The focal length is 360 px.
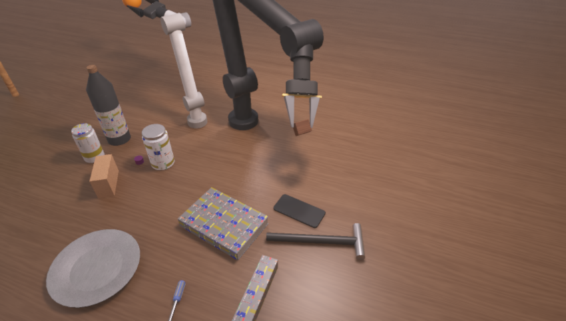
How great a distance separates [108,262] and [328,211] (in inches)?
26.08

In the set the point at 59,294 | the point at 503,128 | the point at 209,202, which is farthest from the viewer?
the point at 503,128

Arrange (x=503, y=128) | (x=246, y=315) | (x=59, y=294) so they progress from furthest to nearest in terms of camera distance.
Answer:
(x=503, y=128) > (x=59, y=294) > (x=246, y=315)

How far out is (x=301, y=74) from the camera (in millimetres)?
1102

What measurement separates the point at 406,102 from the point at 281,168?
28.12 inches

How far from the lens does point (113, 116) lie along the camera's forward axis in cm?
130.3

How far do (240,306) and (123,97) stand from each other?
118.5cm

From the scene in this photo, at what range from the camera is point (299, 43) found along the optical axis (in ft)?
3.554

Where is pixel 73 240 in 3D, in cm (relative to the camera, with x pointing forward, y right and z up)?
(105.7, -62.5, -23.7)

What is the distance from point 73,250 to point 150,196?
0.269 meters

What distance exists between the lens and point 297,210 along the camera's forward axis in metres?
1.133

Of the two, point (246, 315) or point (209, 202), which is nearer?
point (246, 315)

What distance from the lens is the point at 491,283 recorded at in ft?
3.150

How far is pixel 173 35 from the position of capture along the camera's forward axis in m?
1.259

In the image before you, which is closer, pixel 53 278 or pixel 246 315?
pixel 246 315

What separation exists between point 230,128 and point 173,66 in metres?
0.639

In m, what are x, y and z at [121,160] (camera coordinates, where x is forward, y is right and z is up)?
(1.321, -0.599, 0.001)

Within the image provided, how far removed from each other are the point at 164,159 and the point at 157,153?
0.037 m

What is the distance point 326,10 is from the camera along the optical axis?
247.9cm

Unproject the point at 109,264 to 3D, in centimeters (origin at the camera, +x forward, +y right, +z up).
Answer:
(99.4, -48.4, -29.0)

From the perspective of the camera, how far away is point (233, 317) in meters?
0.848

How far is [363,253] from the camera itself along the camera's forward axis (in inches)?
39.30
